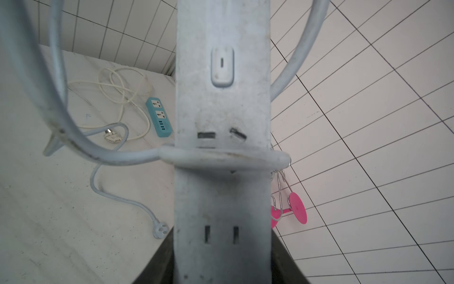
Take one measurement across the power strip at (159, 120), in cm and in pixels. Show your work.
Actual size ≈ 16.3 cm
Opposite edges: (151, 97), (166, 136)
Size in pixels = sqrt((166 - 151)^2 + (136 - 97)^2) = 42 px
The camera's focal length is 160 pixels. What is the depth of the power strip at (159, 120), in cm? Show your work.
Depth = focal length * actual size / size in pixels = 160 * 16.3 / 42 = 62.1 cm
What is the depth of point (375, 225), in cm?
40.0
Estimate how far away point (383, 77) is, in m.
0.375
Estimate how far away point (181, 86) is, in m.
0.080
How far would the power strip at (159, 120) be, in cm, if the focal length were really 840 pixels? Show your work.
Depth = focal length * actual size / size in pixels = 840 * 16.3 / 42 = 326.0 cm
